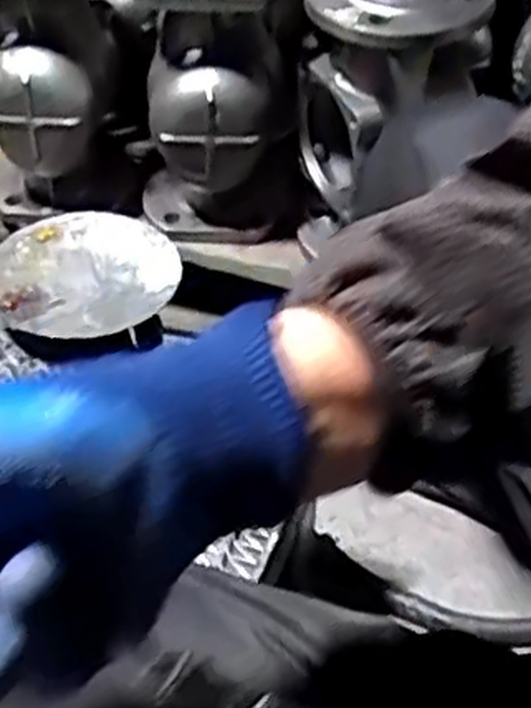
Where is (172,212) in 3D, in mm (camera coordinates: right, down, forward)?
(-101, -153, 1009)

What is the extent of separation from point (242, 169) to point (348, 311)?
643mm

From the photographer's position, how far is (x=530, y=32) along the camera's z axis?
3.109ft

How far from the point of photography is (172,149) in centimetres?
88.5

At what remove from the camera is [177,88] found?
2.852 feet

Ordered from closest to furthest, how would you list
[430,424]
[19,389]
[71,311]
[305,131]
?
[19,389] → [430,424] → [71,311] → [305,131]

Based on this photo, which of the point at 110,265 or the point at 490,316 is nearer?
the point at 490,316

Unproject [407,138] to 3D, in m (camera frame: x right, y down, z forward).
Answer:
(0.091, -0.138, 0.608)

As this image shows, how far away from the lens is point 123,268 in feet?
2.641

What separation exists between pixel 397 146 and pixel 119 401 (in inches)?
16.03

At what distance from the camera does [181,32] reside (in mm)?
870

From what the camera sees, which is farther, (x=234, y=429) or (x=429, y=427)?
(x=429, y=427)

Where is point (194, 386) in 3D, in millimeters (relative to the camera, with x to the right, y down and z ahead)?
(-20, 9, 264)

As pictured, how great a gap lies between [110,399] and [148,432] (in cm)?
1.4

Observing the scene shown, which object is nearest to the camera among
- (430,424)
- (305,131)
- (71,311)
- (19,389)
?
(19,389)

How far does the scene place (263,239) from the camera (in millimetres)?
992

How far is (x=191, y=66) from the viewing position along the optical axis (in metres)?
0.875

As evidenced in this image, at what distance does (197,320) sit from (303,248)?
13.8 centimetres

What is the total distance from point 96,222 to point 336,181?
0.827 feet

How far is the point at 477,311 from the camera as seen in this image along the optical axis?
32.0cm

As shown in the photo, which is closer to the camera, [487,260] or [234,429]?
[234,429]

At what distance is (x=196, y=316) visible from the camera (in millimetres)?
1009

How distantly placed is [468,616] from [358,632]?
480 mm
